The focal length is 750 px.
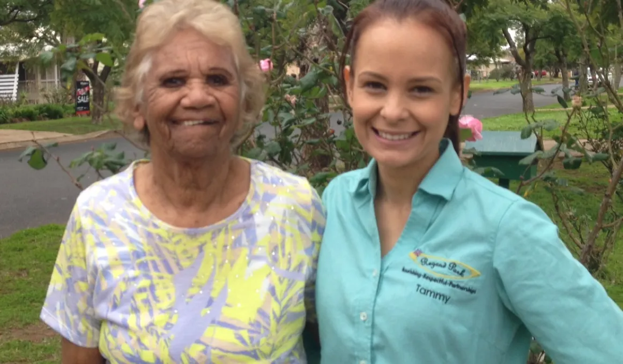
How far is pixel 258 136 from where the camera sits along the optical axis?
3.12 meters

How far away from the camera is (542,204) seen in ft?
28.3

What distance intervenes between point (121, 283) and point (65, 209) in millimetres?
7804

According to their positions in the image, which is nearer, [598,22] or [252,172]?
[252,172]

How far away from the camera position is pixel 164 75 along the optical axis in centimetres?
186

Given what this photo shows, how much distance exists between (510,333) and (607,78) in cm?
246

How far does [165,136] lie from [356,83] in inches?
20.6

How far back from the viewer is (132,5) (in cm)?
440

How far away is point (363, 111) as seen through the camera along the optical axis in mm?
1652

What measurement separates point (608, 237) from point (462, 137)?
1.73 meters

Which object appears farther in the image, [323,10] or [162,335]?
[323,10]

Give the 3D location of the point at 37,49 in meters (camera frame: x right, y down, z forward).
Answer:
(-10.10, -4.89, 27.56)

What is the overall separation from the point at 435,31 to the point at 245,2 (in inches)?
60.2

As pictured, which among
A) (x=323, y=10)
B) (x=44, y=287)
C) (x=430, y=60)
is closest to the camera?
(x=430, y=60)

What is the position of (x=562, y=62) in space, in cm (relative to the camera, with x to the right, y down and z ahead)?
(873, -416, 2608)

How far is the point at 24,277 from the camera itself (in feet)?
20.1

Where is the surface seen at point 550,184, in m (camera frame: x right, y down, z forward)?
(0.95, 0.01, 2.98)

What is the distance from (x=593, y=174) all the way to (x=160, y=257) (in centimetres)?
1021

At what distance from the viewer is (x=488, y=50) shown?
2438cm

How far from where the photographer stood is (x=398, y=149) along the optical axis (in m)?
1.62

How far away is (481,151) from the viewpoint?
13.2 feet

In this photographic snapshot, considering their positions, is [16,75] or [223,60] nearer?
[223,60]

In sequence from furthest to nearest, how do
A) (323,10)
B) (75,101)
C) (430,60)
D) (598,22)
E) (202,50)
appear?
(75,101)
(598,22)
(323,10)
(202,50)
(430,60)
